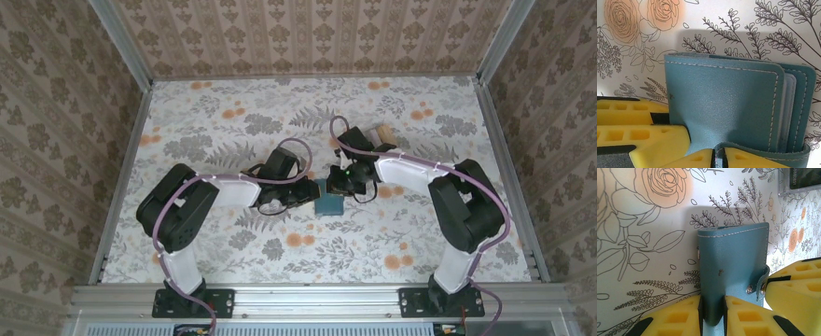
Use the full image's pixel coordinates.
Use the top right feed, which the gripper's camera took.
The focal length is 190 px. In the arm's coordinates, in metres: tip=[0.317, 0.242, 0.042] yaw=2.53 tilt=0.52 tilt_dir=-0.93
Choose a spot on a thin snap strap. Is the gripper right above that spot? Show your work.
Thin snap strap: pixel (782, 156)
Where the gripper would land: (728, 144)
Error right in the picture ~ 0.028 m
Error up in the picture ~ 0.002 m
Picture right, in the arm's axes = (cos(yaw), sin(yaw)) = (cos(2.53), sin(2.53)) = (-0.819, 0.574)
Picture up, in the arm's axes = (-sin(yaw), cos(yaw)) = (-0.574, -0.819)
Move = error right * picture right + error up * picture up = 0.028 * (-0.819, 0.574) + 0.002 * (-0.574, -0.819) = (-0.024, 0.014) m
Target = tip + move = (0.317, 0.242) + (-0.024, 0.014) = (0.293, 0.256) m
Distance to move = sqrt((-0.024)**2 + 0.014**2) = 0.028 m
Lined up (within 0.02 m)? 0.028 >= 0.02, so no
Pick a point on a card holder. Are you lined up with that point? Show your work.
Card holder: pixel (720, 100)
Where the gripper would land: (728, 144)
Error right in the picture ~ -0.005 m
Error up in the picture ~ 0.026 m
Picture right, in the arm's axes = (cos(yaw), sin(yaw)) = (cos(2.53), sin(2.53)) = (-0.819, 0.574)
Picture up, in the arm's axes = (-sin(yaw), cos(yaw)) = (-0.574, -0.819)
Move = error right * picture right + error up * picture up = -0.005 * (-0.819, 0.574) + 0.026 * (-0.574, -0.819) = (-0.011, -0.024) m
Target = tip + move = (0.317, 0.242) + (-0.011, -0.024) = (0.306, 0.218) m
Distance to move = sqrt((-0.011)**2 + (-0.024)**2) = 0.026 m
Lined up (within 0.02 m)? 0.026 >= 0.02, so no
